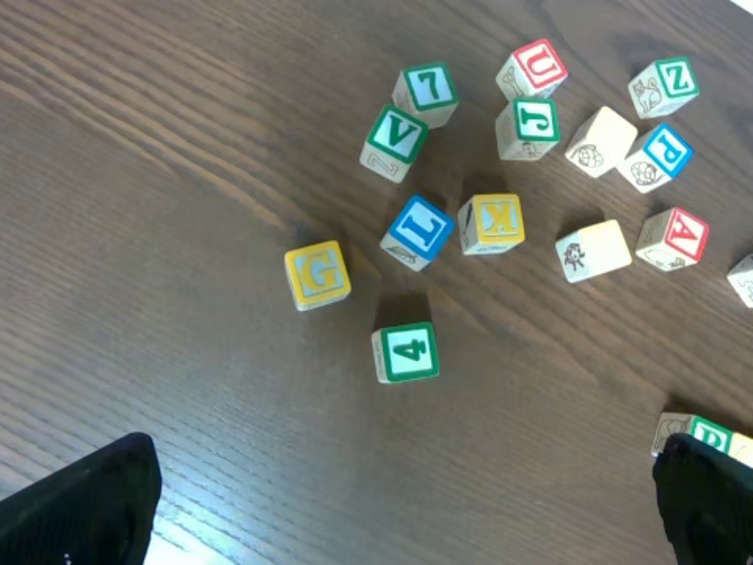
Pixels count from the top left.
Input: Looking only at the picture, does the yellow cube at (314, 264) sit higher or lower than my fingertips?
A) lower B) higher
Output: B
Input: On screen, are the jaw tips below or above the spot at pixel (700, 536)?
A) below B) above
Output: B
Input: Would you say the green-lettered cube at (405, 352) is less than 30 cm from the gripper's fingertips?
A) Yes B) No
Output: A
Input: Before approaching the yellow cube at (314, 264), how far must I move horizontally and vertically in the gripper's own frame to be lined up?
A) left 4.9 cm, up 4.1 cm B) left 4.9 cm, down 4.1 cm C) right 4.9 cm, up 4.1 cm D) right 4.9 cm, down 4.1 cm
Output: B
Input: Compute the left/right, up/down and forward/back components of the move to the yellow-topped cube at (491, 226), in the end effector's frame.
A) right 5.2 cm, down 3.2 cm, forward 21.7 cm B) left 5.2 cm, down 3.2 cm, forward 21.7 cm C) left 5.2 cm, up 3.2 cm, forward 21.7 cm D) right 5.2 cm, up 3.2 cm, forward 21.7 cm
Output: A
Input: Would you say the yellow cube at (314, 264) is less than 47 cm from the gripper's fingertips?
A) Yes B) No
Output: A
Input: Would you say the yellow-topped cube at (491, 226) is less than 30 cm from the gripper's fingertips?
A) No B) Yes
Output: B
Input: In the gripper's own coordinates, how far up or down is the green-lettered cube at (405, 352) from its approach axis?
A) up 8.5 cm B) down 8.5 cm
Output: B
